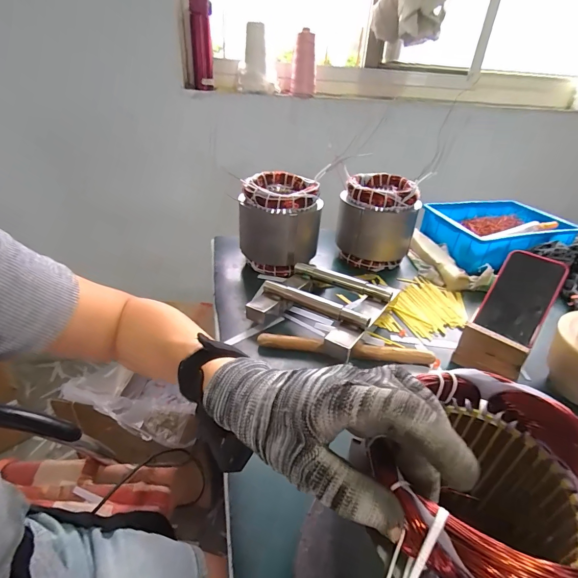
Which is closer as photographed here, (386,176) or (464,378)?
(464,378)

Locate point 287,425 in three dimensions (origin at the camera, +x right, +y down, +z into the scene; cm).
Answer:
(-0.1, 7.6, 19.0)

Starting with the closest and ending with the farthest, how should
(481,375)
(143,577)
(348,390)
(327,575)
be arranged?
(348,390), (481,375), (327,575), (143,577)

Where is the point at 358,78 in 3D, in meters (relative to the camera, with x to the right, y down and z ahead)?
(0.223, -0.675, 1.102)

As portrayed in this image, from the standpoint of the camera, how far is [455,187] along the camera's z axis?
1629 millimetres

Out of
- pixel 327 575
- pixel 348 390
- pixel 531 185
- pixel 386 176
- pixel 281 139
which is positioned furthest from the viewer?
pixel 531 185

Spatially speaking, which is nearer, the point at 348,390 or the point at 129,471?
the point at 348,390

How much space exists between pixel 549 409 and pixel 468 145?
4.907 ft

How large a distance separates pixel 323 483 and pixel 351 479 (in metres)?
0.015

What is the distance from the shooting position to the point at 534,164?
1.432 metres

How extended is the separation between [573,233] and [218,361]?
0.835 m

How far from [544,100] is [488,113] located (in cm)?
20.5

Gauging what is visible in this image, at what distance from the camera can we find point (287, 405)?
0.193 m

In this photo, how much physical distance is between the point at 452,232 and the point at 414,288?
17.4 centimetres

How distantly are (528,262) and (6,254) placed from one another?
667 mm

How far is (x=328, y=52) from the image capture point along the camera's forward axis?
126.8 centimetres

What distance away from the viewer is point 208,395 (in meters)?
0.235

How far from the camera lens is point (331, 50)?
125.6cm

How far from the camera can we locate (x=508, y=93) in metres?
1.262

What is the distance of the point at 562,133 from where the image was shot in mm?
1306

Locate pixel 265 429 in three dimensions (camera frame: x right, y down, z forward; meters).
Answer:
(-0.014, 0.082, 0.199)

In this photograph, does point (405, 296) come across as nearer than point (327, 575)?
No

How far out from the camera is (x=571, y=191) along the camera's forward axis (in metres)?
1.478
